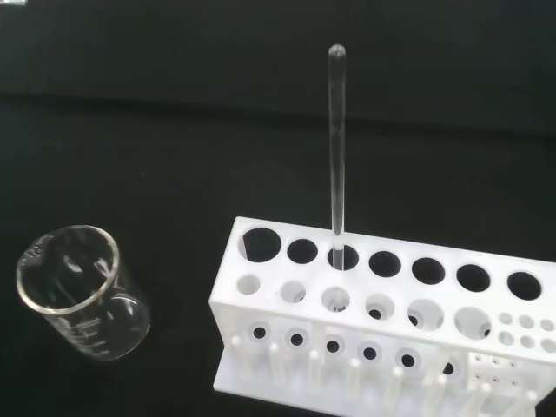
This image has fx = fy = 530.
Give a pixel on a rack, and its distance along the optical axis in meters.
(381, 321), 0.334 m
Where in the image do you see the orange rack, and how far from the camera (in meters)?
This image doesn't seem to have an orange rack in it.
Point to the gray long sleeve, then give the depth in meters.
I don't see the gray long sleeve anywhere in the frame.
